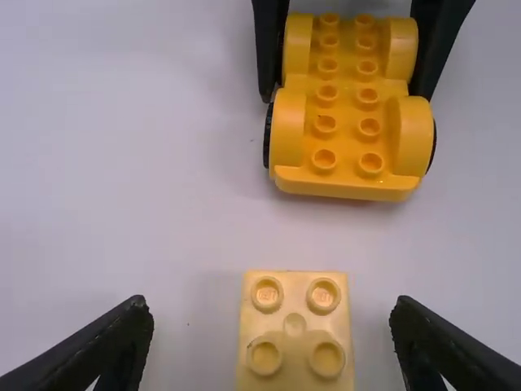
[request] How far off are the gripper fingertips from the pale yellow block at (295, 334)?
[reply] 10 millimeters
